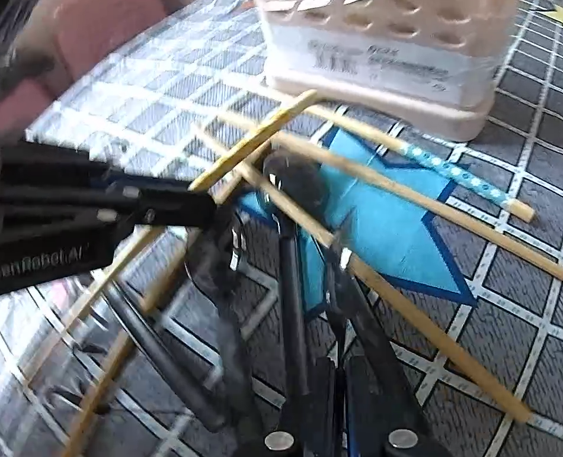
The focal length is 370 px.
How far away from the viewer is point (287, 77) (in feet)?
0.754

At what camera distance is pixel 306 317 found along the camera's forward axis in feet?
0.499

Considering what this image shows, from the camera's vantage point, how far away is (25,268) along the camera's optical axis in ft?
0.286

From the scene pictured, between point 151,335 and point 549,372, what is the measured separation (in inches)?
7.05

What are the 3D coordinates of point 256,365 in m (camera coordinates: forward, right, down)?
(0.144, -0.011, 0.056)

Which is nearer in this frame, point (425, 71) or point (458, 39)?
point (458, 39)

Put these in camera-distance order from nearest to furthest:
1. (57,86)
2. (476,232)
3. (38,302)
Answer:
(476,232) < (38,302) < (57,86)

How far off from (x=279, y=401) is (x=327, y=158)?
0.129 m

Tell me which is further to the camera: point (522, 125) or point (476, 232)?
point (522, 125)

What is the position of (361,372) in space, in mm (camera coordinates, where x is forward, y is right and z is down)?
(104, 24, 44)

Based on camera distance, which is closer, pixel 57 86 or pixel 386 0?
pixel 386 0

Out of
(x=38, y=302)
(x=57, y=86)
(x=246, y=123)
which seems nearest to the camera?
(x=38, y=302)

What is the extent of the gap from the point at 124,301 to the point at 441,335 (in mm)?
149

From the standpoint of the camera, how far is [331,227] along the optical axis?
0.176 m

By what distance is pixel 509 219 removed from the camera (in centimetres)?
16.2

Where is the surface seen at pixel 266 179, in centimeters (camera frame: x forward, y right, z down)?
(19.7, -0.8, -2.7)

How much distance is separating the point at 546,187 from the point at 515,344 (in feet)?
0.327

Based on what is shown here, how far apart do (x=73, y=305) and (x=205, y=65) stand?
0.222 metres

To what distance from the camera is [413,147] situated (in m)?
0.190

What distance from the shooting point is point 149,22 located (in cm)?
87.5

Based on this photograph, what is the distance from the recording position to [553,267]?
13.9cm

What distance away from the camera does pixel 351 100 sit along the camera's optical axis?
8.49 inches

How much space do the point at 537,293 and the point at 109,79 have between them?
0.406m
